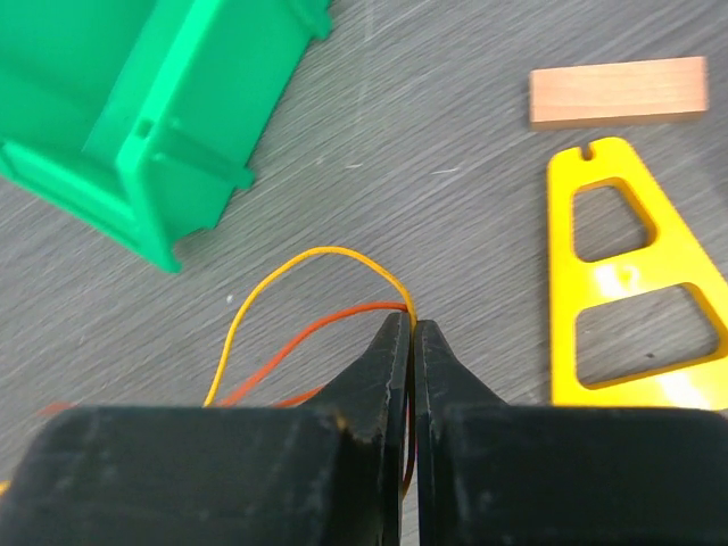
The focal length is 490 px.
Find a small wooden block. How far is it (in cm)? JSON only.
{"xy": [647, 91], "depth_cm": 21.8}
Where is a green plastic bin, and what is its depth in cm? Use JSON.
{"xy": [112, 93], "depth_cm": 28.1}
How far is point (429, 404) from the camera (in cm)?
8.2
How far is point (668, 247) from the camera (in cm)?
20.8
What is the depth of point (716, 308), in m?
0.20
